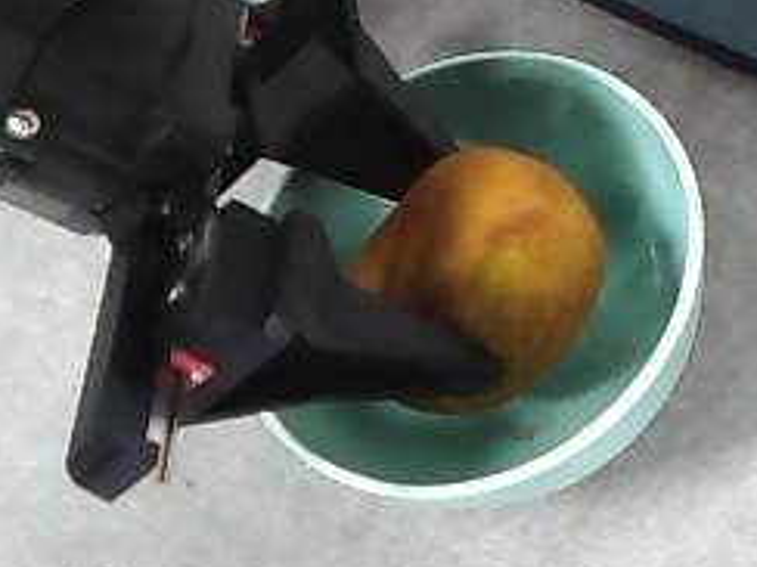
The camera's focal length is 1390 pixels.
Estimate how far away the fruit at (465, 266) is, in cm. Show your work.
Real size ≈ 5.3 cm
Endpoints: (400, 202), (561, 361)
Size in pixels = √((561 - 400)² + (361 - 202)²) = 226 px
Distance from the camera = focal length × real size / size in pixels = 1390 × 5.3 / 226 = 32.6 cm
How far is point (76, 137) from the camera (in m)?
0.266
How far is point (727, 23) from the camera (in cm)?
40.3
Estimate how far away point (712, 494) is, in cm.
35.0
